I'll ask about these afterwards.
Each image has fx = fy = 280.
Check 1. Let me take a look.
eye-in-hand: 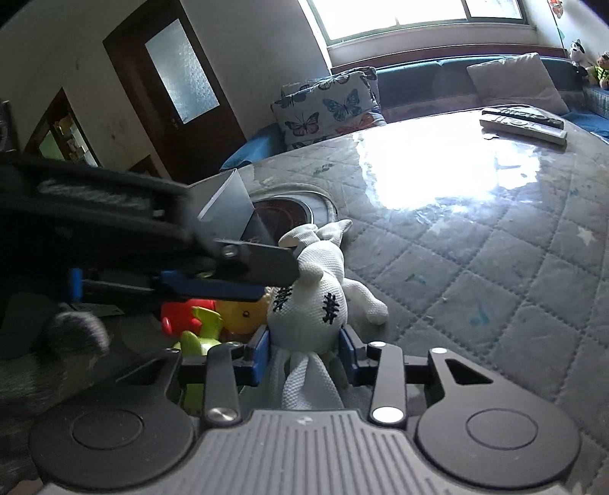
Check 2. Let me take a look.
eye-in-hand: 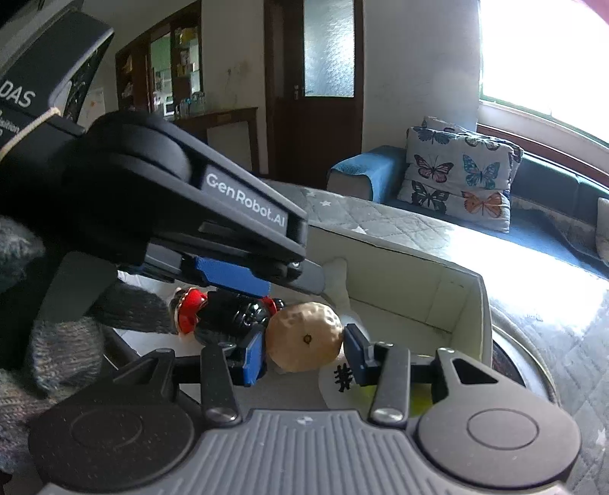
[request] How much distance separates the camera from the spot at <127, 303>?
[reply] 9 centimeters
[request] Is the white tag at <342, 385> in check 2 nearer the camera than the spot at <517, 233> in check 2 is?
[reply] yes
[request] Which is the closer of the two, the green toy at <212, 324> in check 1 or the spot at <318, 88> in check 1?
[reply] the green toy at <212, 324> in check 1
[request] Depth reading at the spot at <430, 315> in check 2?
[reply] 24 centimeters
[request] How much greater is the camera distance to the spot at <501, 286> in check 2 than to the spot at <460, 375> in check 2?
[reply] 21 centimeters
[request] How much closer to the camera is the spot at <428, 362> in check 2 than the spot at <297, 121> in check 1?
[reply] 141 centimeters
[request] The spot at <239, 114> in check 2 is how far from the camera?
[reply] 206 centimeters
